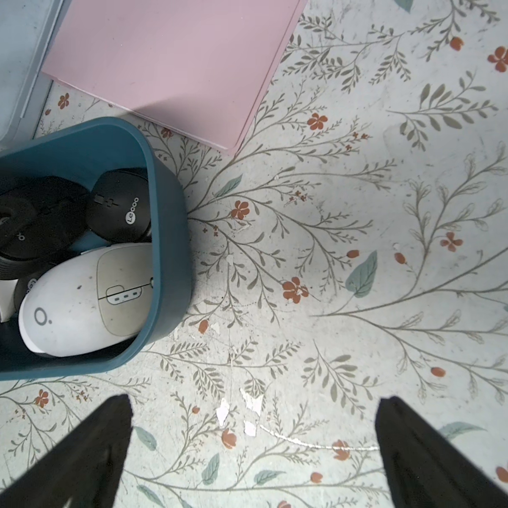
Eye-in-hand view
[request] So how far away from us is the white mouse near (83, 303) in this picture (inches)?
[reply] 7.3
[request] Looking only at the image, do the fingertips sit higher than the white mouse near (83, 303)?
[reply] no
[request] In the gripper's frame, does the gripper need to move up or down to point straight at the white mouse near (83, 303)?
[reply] down
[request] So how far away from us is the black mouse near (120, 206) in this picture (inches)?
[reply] 9.1
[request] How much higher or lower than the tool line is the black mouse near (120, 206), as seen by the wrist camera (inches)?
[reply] up 0.5
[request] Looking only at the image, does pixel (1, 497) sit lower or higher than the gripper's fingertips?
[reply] lower
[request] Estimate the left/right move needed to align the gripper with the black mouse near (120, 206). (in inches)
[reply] left 4.4
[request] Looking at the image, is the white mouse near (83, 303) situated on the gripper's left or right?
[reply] left
